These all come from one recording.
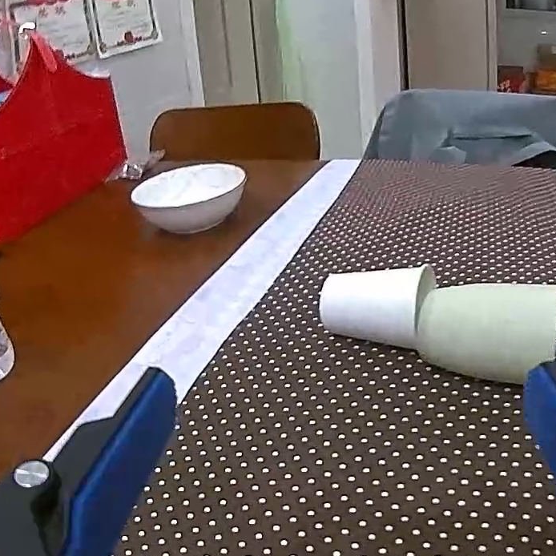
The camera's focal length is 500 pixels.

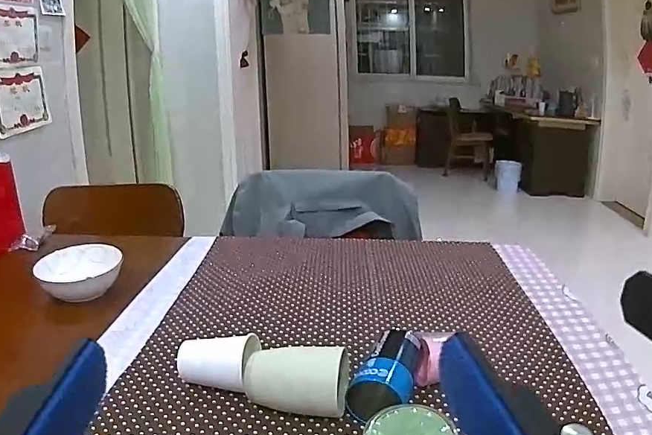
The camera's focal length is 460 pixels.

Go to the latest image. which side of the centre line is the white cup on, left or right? left
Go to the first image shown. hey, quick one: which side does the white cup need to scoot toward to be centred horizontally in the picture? left
